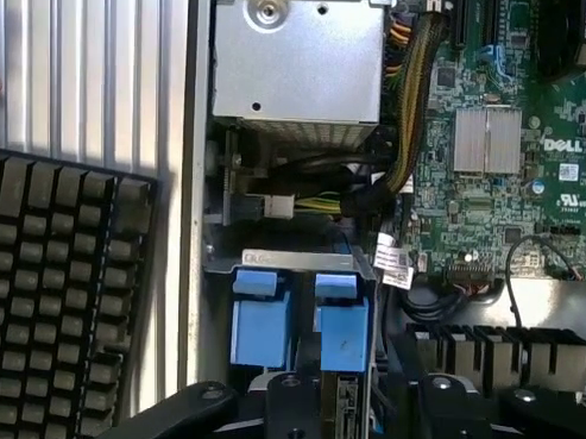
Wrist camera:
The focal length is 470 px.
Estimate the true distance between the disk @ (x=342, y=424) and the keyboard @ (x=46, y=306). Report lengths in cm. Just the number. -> 23.2
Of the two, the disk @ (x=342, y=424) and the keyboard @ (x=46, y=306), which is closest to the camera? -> disk
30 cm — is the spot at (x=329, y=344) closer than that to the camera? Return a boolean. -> true
